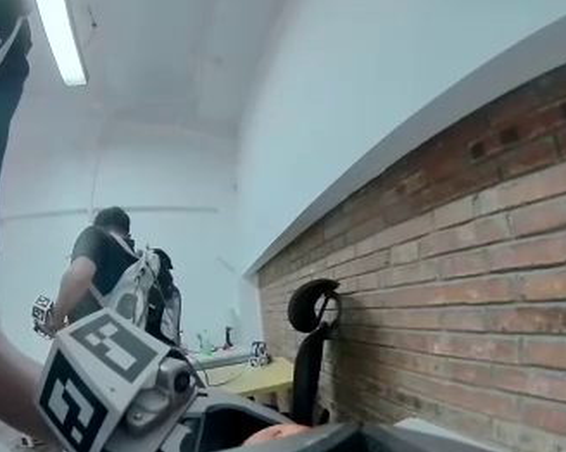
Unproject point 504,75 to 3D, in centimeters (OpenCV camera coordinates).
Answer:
(31.1, -26.5, 30.6)

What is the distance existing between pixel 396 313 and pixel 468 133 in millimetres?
469

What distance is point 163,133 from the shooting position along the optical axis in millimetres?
2663

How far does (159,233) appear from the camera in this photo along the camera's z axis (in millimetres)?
2310

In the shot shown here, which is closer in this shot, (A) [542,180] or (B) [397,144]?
(A) [542,180]

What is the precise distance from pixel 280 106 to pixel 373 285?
40.17 inches

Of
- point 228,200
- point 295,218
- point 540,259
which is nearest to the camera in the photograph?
point 540,259

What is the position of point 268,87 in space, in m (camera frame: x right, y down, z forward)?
(-0.123, -0.858, 1.671)

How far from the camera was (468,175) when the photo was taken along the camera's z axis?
1.464 feet

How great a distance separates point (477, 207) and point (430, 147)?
201 mm

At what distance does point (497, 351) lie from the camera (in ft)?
1.049

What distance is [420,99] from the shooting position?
0.426 meters

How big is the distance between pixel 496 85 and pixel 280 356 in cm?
176.7

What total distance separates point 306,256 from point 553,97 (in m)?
1.085

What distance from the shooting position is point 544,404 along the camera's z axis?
0.682ft

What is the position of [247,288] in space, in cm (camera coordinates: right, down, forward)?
(-32.2, 53.5, 232.2)

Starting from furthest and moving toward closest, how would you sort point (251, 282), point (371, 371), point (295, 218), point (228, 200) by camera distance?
point (228, 200), point (251, 282), point (295, 218), point (371, 371)

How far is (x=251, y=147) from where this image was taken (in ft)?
6.514

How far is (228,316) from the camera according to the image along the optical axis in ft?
7.272

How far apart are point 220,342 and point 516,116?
7.658 feet

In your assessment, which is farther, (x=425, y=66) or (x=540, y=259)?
(x=425, y=66)

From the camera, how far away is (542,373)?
0.752 feet

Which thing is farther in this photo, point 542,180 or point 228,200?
point 228,200
